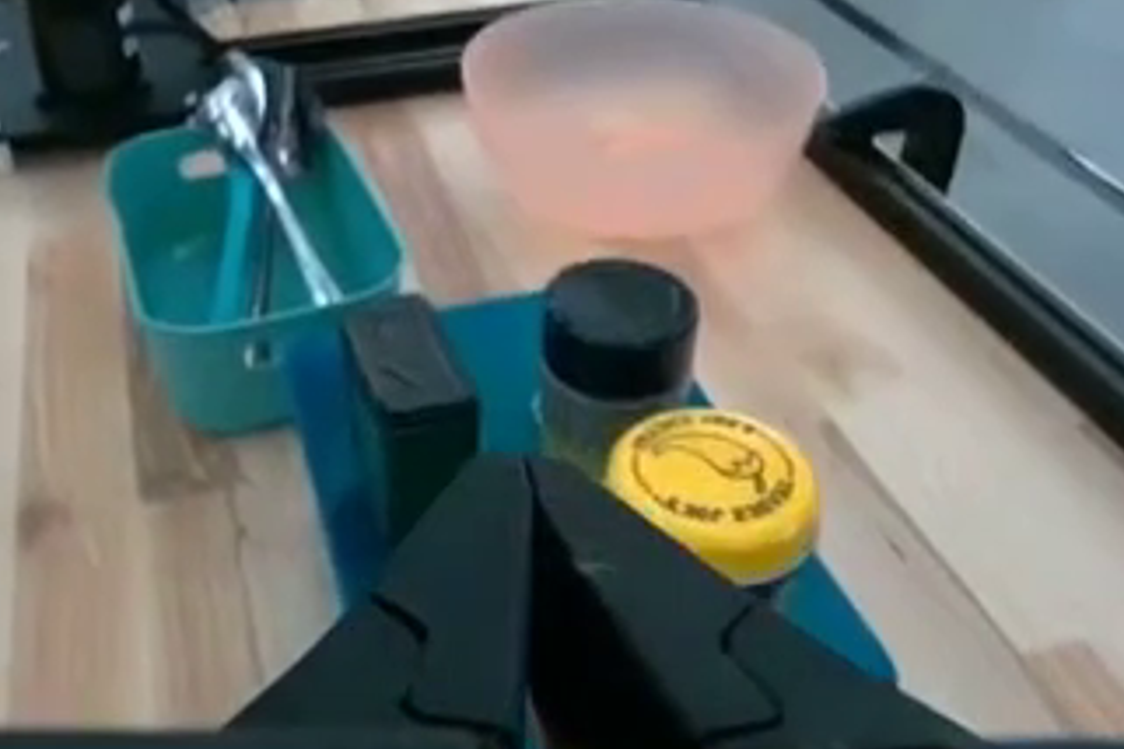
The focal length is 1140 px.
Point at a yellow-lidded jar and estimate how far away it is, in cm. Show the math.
Pixel: (712, 474)
Edges: (642, 424), (809, 546)
Apparent span = √((809 - 642)² + (546 - 424)²) = 207 px
Physical span ≈ 4.7 cm
Depth = focal length × physical span / apparent span = 1140 × 4.7 / 207 = 25.9 cm
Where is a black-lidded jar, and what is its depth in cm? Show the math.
Pixel: (618, 302)
Edges: (540, 362), (690, 372)
Apparent span = √((690 - 540)² + (372 - 362)²) = 150 px
Physical span ≈ 4.2 cm
Depth = focal length × physical span / apparent span = 1140 × 4.2 / 150 = 31.9 cm
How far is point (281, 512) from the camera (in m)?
0.408
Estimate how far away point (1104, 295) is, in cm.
199.1
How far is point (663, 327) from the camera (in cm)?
31.8
